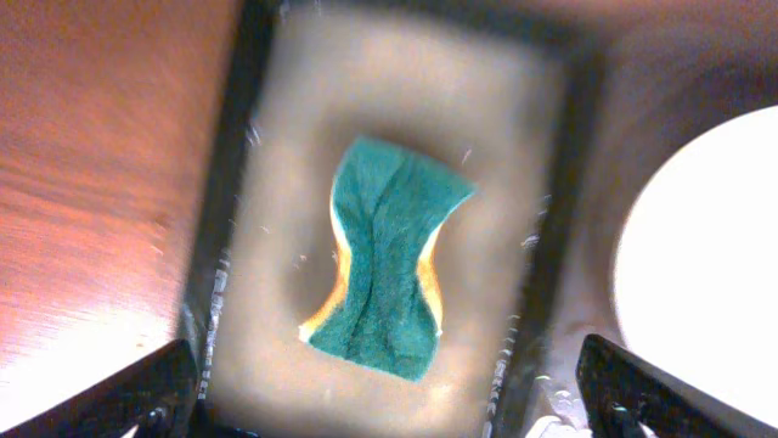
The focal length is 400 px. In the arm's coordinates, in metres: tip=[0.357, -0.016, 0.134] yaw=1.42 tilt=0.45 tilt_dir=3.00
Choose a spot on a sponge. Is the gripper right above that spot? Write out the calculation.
Sponge: pixel (387, 262)
Where the gripper would land: (389, 286)
Gap right in the picture ~ -0.001 m
Gap up in the picture ~ 0.012 m
Picture right, in the arm's axes = (cos(yaw), sin(yaw)) = (cos(1.42), sin(1.42)) = (0.150, 0.989)
Picture up, in the arm's axes = (-sin(yaw), cos(yaw)) = (-0.989, 0.150)
Move = gap right * picture right + gap up * picture up = -0.001 * (0.150, 0.989) + 0.012 * (-0.989, 0.150) = (-0.012, 0.001) m
Goal = tip + move = (0.357, -0.016) + (-0.012, 0.001) = (0.345, -0.015) m
Distance to move = sqrt((-0.012)**2 + 0.001**2) = 0.012 m
Lined up (within 0.02 m)? 0.012 < 0.02, so yes
